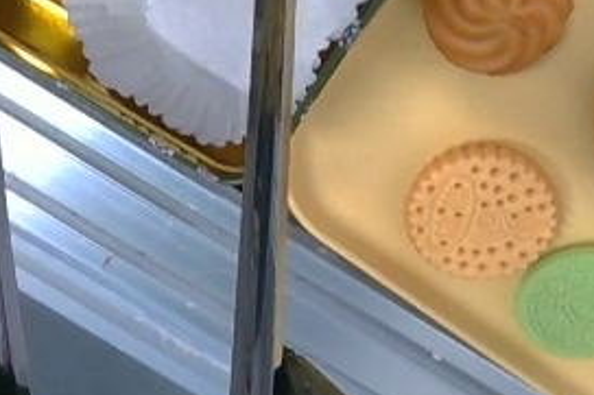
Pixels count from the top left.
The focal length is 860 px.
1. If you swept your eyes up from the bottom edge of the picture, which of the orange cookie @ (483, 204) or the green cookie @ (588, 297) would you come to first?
the green cookie
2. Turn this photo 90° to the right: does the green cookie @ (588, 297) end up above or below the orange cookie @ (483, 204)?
below
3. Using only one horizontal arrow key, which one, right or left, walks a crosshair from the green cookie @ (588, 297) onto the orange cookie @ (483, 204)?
left
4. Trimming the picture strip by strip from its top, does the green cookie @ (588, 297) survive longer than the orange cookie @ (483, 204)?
yes
